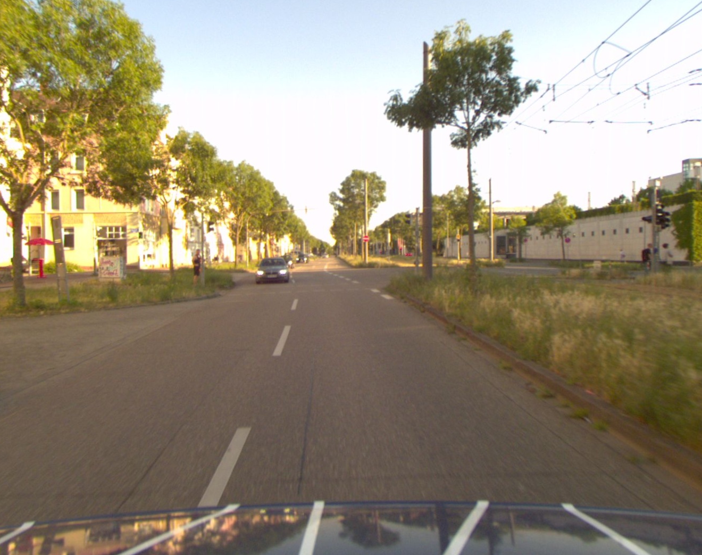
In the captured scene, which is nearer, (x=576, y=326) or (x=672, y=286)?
(x=576, y=326)

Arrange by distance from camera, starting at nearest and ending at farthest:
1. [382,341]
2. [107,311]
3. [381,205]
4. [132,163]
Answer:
1. [382,341]
2. [132,163]
3. [107,311]
4. [381,205]

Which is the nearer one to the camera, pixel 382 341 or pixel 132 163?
pixel 382 341

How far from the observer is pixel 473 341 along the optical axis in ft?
26.0

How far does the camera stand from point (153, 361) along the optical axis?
7.73 m

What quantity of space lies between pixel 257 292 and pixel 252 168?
72.8 feet

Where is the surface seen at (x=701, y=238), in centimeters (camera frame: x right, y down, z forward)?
(3161, -365, 4622)

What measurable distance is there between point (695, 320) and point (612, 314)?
114 centimetres

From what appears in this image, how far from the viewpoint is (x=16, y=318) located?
11876 mm

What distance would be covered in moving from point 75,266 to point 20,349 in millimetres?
33469

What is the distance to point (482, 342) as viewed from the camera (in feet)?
25.2

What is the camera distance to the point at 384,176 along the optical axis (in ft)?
184

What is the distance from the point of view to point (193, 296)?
17267mm

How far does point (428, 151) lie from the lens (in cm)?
1633

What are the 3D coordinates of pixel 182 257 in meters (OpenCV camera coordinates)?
(-19.27, -2.34, 53.65)

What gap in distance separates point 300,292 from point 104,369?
13.2 metres

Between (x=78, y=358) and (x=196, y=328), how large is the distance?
3.26 m

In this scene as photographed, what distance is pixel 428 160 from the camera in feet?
53.7

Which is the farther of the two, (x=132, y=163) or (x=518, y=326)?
(x=132, y=163)

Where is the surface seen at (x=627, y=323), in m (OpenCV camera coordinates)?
(3.70, 0.61, 6.83)

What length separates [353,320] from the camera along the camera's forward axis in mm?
11301

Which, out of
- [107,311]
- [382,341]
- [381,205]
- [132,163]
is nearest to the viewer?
[382,341]

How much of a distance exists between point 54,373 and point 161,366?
1.55m
